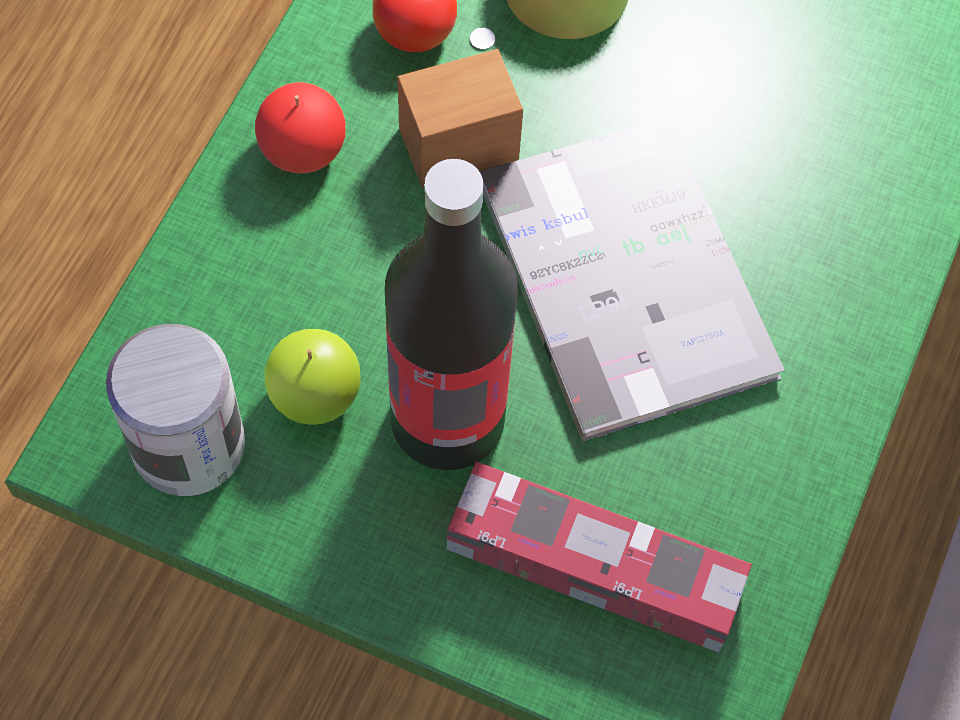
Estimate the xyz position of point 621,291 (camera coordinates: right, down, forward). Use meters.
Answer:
(0.096, -0.047, 1.216)

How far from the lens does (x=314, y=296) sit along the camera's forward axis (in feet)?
4.018

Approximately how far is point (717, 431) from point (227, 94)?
3.265 ft

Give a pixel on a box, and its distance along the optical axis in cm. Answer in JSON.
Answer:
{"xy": [598, 556], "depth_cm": 110.9}

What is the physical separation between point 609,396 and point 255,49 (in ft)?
3.267

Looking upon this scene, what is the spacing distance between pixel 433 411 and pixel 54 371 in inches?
34.54

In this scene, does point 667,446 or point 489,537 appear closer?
point 489,537

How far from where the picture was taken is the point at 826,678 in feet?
5.724

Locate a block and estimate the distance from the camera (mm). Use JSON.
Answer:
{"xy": [460, 113], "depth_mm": 1212}

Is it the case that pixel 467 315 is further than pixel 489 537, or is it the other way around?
pixel 489 537

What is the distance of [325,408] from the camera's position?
1.146m

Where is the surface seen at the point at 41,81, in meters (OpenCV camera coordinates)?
(-0.493, -0.313, 2.013)

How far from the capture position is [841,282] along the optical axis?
1240 millimetres

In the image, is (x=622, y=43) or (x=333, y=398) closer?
(x=333, y=398)

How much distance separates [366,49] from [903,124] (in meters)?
0.394

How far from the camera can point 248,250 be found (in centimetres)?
123.8

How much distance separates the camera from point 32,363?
186.5cm

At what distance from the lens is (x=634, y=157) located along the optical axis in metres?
1.262

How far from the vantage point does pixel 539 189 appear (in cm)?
124.9
